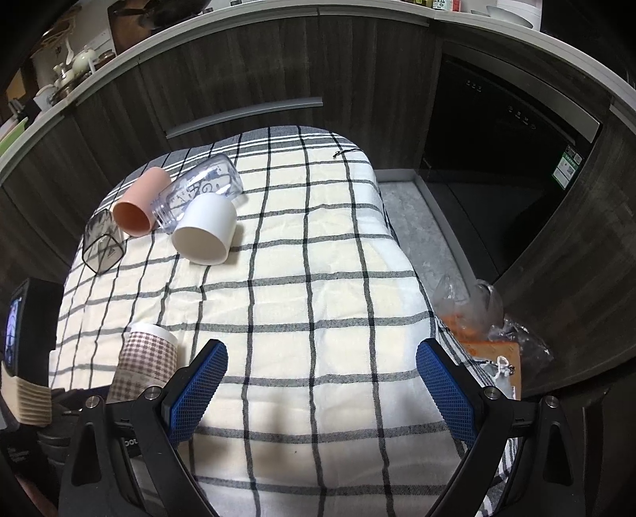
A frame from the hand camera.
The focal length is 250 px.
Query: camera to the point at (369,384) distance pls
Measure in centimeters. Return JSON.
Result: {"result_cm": 19.6}
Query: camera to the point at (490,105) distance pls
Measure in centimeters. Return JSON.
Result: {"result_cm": 41.1}
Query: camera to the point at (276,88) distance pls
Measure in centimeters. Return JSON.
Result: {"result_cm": 63.5}
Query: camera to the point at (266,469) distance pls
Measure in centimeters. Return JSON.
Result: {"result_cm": 15.7}
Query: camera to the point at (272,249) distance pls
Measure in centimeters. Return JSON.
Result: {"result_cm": 28.0}
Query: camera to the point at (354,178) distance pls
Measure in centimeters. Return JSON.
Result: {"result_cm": 34.3}
